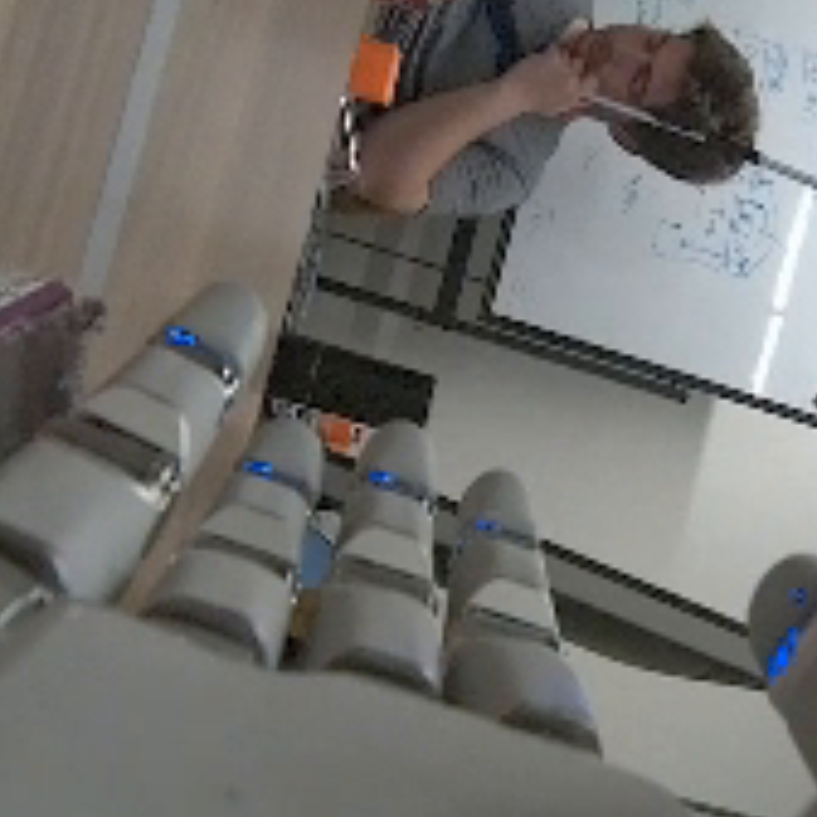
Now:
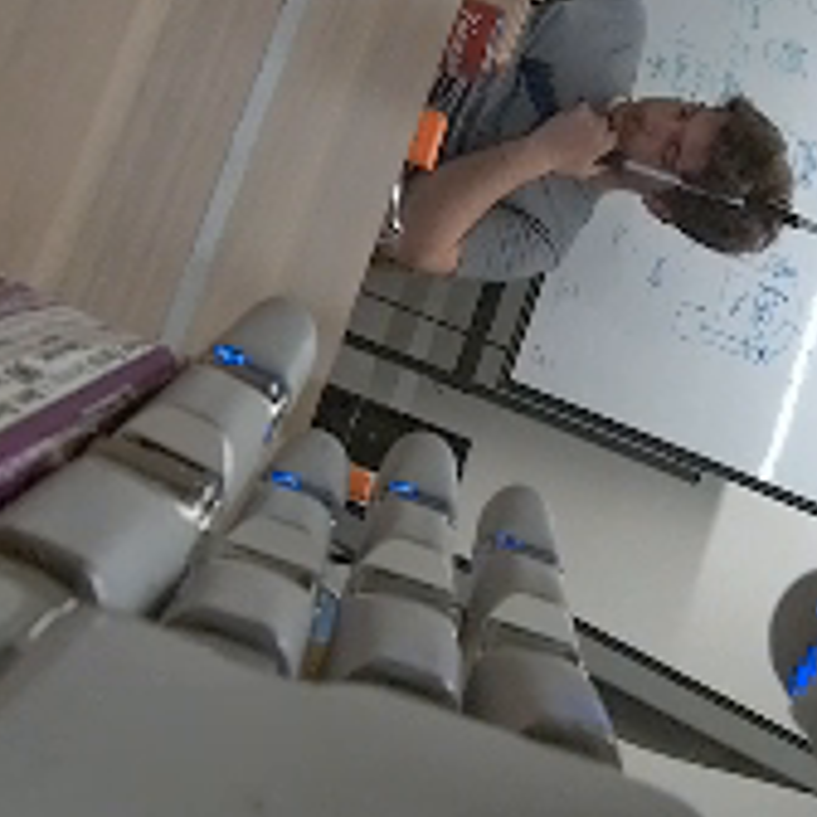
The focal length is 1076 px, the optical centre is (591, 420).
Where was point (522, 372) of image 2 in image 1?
[503, 304]
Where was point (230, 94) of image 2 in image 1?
[119, 43]
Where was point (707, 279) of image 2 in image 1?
[681, 199]
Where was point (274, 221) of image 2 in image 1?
[193, 171]
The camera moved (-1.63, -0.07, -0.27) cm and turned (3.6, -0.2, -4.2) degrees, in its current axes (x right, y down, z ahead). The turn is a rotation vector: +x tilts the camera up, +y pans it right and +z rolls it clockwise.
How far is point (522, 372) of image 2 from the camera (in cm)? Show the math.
Same point in image 1: (503, 304)
Lens distortion: small, but non-square pixels can throw off triangulation
Estimated depth ≈ 206.2 cm
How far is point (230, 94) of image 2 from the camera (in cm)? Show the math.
Same point in image 1: (119, 43)
Lens distortion: small, but non-square pixels can throw off triangulation
Estimated depth ≈ 25.7 cm
